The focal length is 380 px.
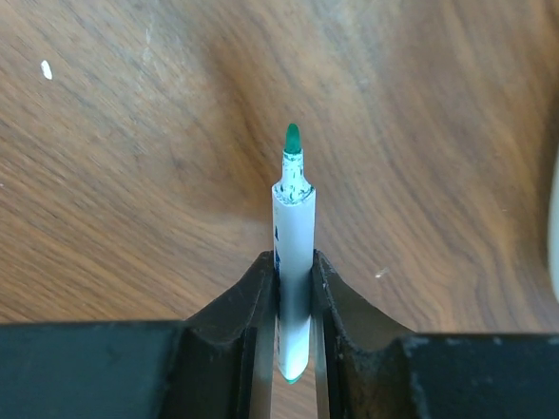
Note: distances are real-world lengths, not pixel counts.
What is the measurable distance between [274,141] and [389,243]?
0.254ft

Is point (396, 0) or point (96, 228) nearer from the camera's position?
point (396, 0)

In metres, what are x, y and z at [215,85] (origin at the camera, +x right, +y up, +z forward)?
(-0.023, 0.044, 0.135)

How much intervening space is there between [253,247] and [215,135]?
5.6cm

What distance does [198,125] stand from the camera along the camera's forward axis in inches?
5.58

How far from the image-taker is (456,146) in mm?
155

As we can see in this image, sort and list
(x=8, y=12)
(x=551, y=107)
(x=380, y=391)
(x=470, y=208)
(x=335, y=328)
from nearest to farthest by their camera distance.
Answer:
(x=380, y=391) < (x=335, y=328) < (x=8, y=12) < (x=551, y=107) < (x=470, y=208)

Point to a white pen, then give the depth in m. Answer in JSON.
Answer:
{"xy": [294, 212], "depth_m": 0.111}

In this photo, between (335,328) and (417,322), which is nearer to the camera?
(335,328)

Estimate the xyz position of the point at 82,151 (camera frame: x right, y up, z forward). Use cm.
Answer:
(-7.4, 2.2, 14.3)

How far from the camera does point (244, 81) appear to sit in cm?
13.5

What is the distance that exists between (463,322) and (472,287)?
29 millimetres

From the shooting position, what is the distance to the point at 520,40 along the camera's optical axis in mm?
134

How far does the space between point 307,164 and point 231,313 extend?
0.084 meters

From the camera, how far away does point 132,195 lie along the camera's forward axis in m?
0.155

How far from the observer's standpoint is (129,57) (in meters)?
0.128

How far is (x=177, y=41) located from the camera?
0.126m

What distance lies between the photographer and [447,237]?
0.181 meters
